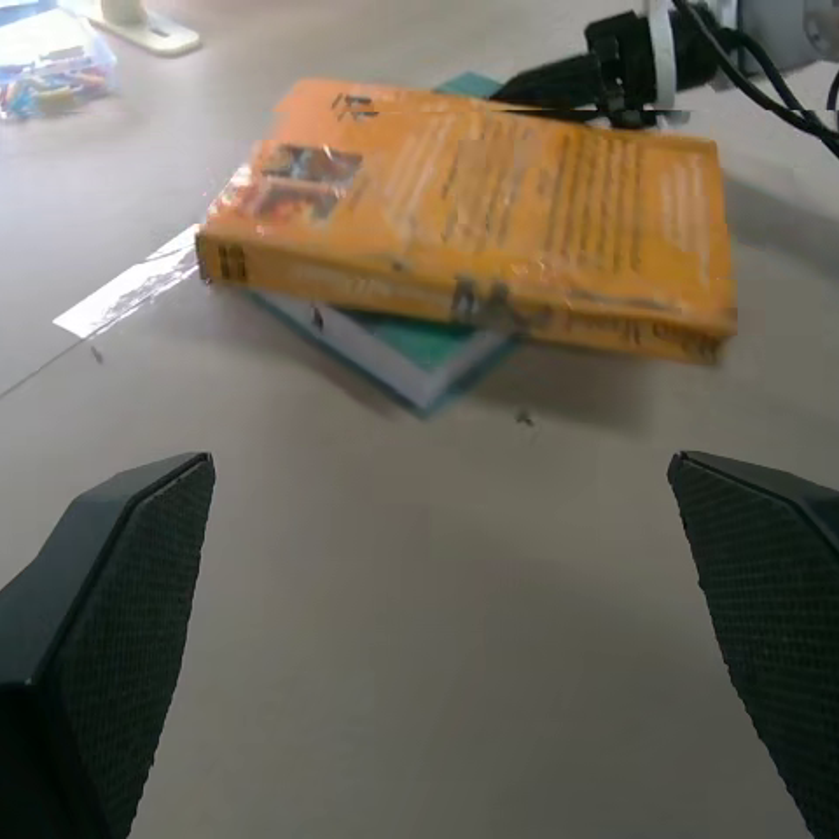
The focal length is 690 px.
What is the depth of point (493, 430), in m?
0.29
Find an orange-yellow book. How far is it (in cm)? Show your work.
Pixel: (427, 205)
Edges: (237, 174), (730, 255)
Apparent span = √((730 - 237)² + (255 - 174)²) = 500 px
Physical span ≈ 22.8 cm
Distance = focal length × physical span / apparent span = 690 × 22.8 / 500 = 31.5 cm
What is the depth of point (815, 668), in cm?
7.0
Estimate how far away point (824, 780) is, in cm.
6.9
